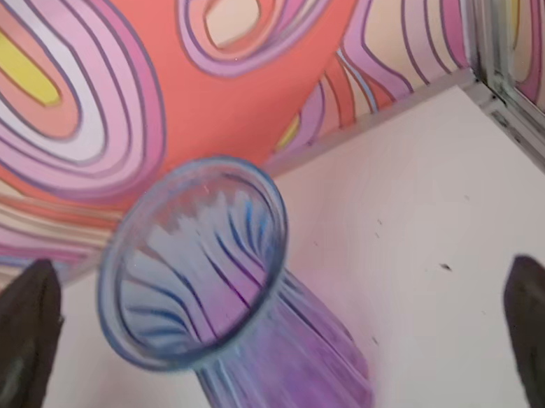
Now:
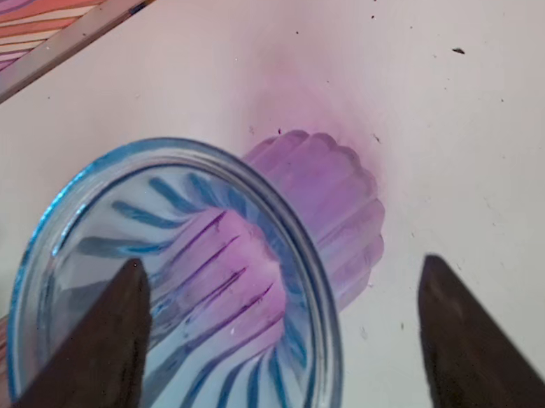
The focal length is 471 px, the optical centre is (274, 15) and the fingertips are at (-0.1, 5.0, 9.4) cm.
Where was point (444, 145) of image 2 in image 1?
[434, 351]
